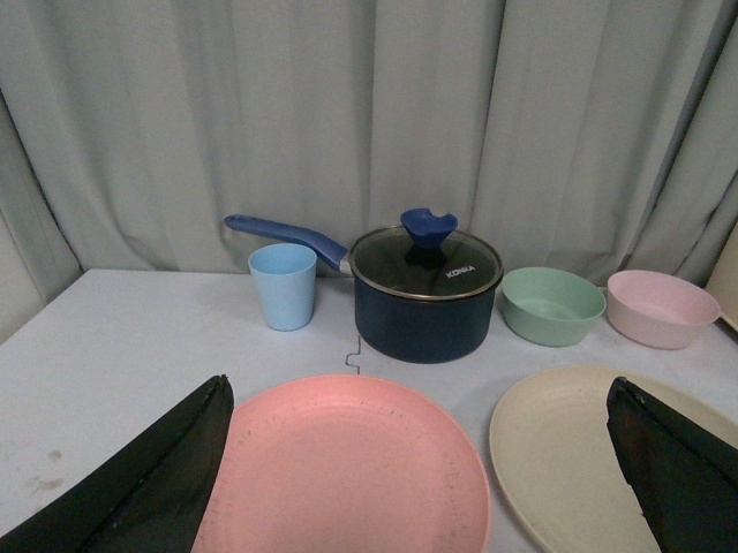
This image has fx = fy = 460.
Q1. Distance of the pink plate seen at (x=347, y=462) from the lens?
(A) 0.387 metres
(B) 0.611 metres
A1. A

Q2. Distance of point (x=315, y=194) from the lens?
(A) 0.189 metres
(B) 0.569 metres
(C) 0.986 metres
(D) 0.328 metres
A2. B

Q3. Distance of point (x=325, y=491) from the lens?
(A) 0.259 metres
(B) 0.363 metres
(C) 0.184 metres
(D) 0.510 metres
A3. B

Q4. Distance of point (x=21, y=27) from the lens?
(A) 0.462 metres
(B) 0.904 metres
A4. A

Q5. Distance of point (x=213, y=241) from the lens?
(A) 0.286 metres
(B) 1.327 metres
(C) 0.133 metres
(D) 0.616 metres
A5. D

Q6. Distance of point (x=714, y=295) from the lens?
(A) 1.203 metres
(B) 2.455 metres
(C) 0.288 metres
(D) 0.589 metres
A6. D

